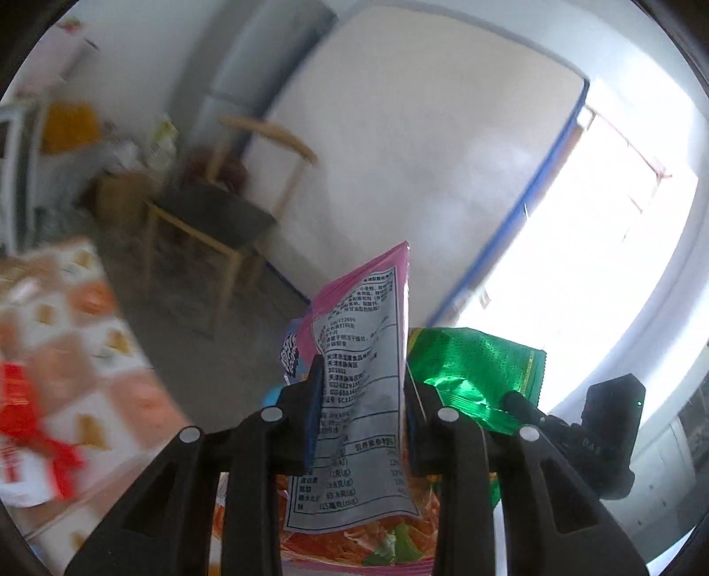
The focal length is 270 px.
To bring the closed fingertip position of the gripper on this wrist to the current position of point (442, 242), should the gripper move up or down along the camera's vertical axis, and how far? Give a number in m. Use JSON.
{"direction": "up", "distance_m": 0.271}

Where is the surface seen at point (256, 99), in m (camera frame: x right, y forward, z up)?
(-0.619, 1.304, 1.264)

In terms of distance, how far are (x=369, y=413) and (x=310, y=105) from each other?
1.594 metres

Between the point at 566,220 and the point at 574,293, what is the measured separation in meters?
0.601

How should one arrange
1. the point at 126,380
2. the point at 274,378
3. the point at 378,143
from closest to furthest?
the point at 126,380
the point at 274,378
the point at 378,143

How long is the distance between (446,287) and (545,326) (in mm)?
1620

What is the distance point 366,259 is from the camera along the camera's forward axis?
1230 mm

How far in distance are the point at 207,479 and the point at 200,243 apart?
1536 mm

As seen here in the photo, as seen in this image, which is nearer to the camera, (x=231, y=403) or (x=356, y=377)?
(x=356, y=377)

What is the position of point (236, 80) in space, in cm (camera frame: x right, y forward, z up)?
(-69.0, 109.9, 128.2)

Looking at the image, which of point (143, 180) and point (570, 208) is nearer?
point (143, 180)

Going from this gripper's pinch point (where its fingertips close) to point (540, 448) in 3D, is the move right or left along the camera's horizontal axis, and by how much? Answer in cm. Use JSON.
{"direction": "right", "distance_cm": 5.0}

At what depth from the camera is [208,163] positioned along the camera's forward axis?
105.5 centimetres

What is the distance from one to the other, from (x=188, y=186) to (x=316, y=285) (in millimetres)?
783

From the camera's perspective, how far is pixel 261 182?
142.4 cm

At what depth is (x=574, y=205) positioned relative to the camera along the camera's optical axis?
59.77 inches

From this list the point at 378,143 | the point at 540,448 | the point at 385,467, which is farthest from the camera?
the point at 378,143

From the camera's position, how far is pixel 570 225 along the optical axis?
63.48 inches

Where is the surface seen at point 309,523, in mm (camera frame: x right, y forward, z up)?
(-14, 64, -71)

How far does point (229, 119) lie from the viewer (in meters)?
0.791

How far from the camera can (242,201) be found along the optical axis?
94.2 centimetres

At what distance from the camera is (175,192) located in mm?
757

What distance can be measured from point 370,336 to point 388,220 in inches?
43.84

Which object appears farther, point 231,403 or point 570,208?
point 570,208

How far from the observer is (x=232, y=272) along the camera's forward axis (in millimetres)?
762

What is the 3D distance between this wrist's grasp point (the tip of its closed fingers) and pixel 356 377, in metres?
0.031

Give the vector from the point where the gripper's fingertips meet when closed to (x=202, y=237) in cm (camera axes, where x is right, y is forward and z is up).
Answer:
(-44.9, 57.4, 21.7)
